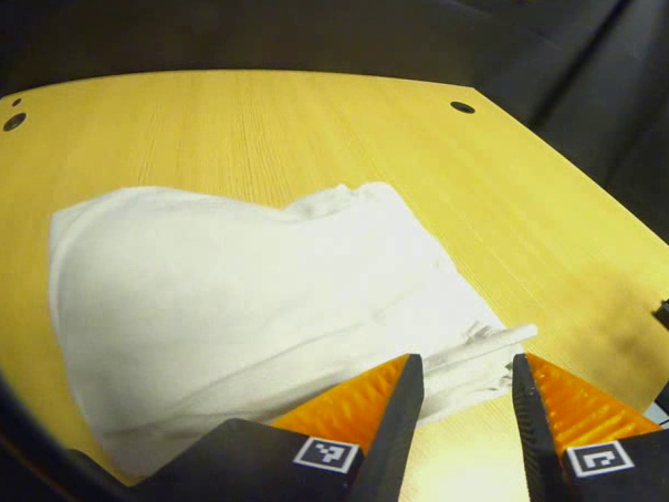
**Tell me which of the spot at (618, 168) and the spot at (291, 445) is more distant from the lens.**
The spot at (618, 168).

**depth from camera for the wooden table at (298, 127)**
46.3 centimeters.

**From where this photo was taken, how far away is the spot at (426, 14)?**
51.2 centimeters.

**The spot at (210, 54) closer than the spot at (341, 166)?**
Nope.

**If I'm looking through this camera, how far away is the spot at (639, 14)?**
45.8 centimeters.

**From the camera, how far is the spot at (326, 143)?**
45.1 centimeters.

**Please give distance of the wooden table at (298, 127) from the spot at (341, 166).**
10.2 centimeters.

